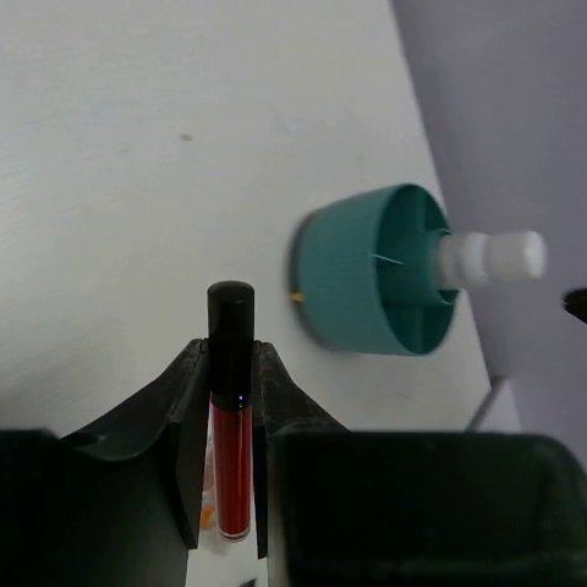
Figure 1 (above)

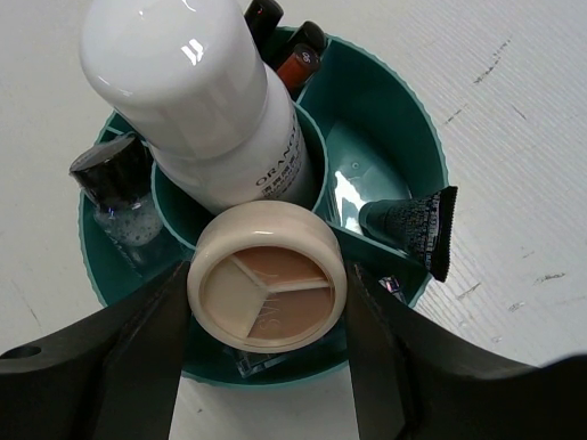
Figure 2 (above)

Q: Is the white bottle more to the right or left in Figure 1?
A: Right.
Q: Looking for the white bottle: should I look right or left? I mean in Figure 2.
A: Left.
